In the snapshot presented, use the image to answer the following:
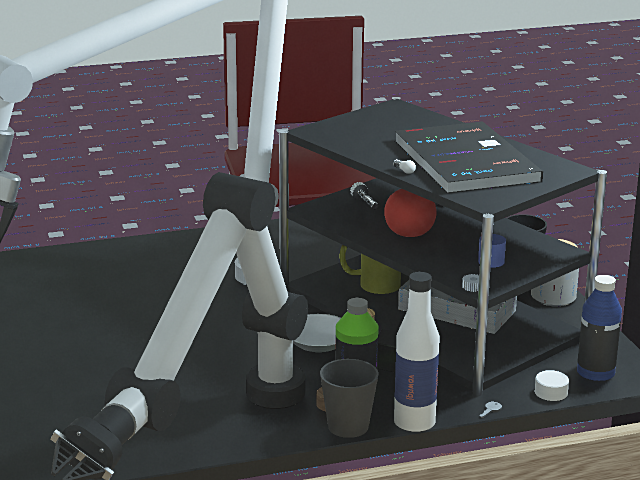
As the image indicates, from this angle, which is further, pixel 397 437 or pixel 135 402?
pixel 397 437

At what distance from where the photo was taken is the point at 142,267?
249.2 cm

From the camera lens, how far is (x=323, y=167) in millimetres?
4154

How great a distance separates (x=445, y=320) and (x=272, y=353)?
36.4cm

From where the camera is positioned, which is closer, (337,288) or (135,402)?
(135,402)

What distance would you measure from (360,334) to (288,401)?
144 mm

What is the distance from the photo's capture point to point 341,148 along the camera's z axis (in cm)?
222.5

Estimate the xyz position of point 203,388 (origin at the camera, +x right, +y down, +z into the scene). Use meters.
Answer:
(-0.174, 0.222, 2.118)

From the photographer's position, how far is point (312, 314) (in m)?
2.278

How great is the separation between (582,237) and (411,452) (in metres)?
1.482

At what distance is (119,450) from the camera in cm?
169.3

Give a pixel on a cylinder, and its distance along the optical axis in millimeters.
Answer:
(551, 385), 2082 millimeters

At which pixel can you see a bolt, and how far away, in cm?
[363,194], 236.2 cm

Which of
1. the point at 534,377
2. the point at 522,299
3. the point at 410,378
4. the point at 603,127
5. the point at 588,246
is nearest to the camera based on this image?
the point at 410,378

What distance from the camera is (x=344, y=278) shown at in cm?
242.7

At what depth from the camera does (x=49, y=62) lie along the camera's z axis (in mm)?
2021

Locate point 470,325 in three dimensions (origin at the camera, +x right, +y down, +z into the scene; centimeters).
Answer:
(24.1, 13.7, 226.5)

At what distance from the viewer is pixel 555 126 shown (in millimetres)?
5818

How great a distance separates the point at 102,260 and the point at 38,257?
0.116 metres
